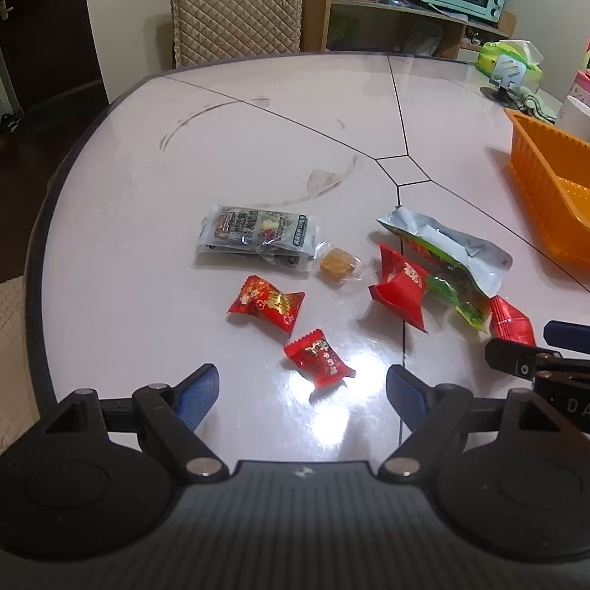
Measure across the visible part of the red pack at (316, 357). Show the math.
Physical size ≈ 3.4 cm
Edge pixels: (300, 338), (336, 381)
Size in pixels = √((336 - 300)² + (381 - 338)²) = 56 px
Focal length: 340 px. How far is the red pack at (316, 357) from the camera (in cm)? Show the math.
Distance = focal length × physical size / size in pixels = 340 × 3.4 / 56 = 20.6 cm
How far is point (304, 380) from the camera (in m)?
0.208
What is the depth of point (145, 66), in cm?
102.9
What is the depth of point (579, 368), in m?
0.110
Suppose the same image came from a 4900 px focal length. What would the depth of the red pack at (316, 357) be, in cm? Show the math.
Distance = focal length × physical size / size in pixels = 4900 × 3.4 / 56 = 297.5 cm
